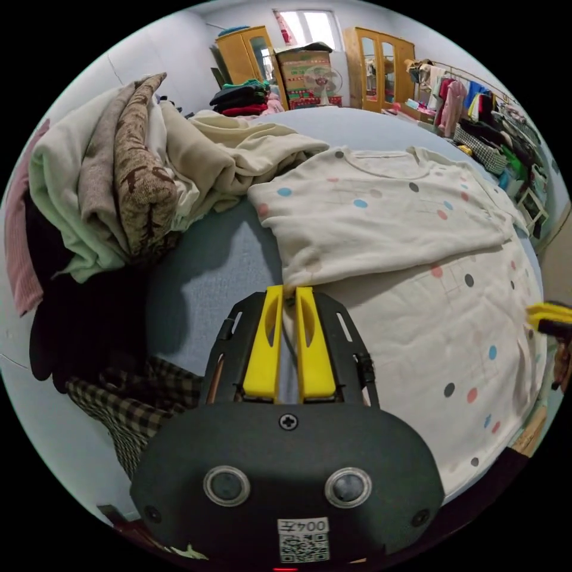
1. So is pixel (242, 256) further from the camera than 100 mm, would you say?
Yes.
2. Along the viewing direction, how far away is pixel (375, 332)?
164 mm.
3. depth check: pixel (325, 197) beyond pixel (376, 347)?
Yes.
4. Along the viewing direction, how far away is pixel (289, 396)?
163 mm.
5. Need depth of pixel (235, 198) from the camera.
270 mm.
